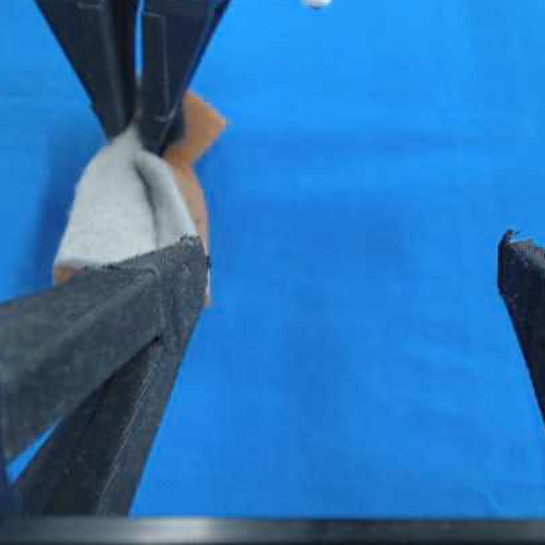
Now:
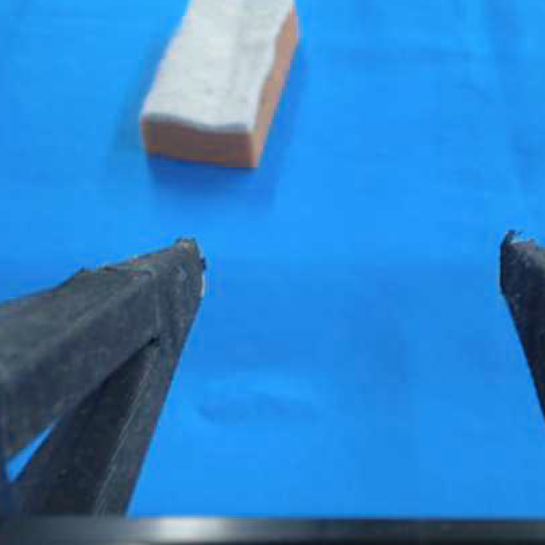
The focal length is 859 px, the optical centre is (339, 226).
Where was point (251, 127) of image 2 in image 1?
hidden
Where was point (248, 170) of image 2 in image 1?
hidden
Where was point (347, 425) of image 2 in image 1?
out of view
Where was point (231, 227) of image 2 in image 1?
hidden
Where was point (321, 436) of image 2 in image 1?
out of view
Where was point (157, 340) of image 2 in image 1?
on the gripper
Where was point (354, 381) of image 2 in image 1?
out of view
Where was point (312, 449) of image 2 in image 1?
out of view
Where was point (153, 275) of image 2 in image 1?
on the gripper
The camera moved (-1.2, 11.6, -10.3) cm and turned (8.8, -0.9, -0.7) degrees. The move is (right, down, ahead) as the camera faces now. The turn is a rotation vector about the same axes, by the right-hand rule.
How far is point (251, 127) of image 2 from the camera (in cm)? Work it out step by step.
In image 1: hidden, so can't triangulate
Depth by eye ~ 39.9 cm
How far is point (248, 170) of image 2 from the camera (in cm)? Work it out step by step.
In image 1: hidden, so can't triangulate
Depth by eye ~ 41.5 cm
